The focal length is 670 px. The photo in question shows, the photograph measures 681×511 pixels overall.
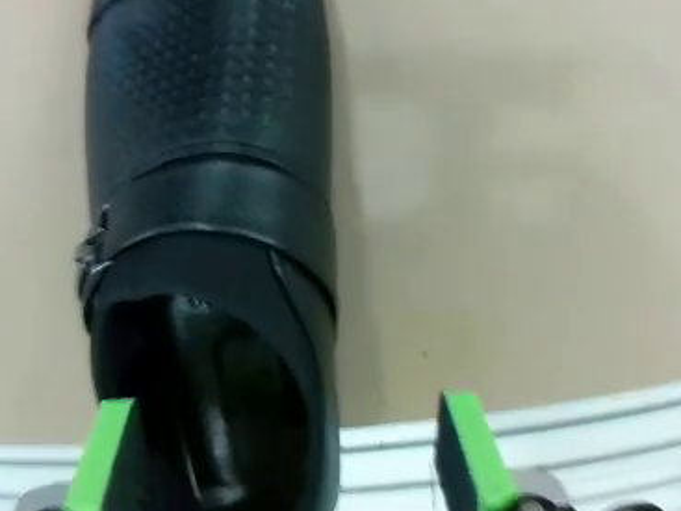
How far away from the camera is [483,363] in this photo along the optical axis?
0.262 meters

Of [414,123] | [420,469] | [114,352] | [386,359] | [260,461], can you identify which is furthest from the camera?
[420,469]

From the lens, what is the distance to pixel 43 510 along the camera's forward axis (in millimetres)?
101

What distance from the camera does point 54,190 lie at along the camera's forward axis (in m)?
0.260

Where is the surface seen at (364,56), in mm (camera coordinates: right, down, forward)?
(10, -73, 240)

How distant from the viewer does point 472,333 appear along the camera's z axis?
26.0cm

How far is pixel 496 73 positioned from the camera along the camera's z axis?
239 millimetres

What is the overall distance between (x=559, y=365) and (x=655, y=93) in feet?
0.370

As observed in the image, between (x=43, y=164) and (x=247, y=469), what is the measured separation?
0.503ft

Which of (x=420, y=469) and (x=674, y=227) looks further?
(x=420, y=469)

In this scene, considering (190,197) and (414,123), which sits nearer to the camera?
(190,197)

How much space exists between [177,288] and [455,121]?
12.9 centimetres

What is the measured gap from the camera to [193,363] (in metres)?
0.181

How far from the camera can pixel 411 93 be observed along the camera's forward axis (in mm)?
242

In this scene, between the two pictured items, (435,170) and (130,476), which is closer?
(130,476)

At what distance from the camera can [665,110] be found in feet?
0.776

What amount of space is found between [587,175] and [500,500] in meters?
0.169

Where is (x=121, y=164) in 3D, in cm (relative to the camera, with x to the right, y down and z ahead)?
(-6.5, -2.7, 19.1)

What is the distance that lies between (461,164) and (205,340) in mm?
120

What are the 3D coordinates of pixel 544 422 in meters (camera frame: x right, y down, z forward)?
(0.132, 0.107, 0.411)

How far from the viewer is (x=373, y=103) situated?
0.244 meters

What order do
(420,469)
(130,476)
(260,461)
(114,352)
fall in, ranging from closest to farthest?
(130,476)
(114,352)
(260,461)
(420,469)

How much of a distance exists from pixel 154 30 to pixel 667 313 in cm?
22.0
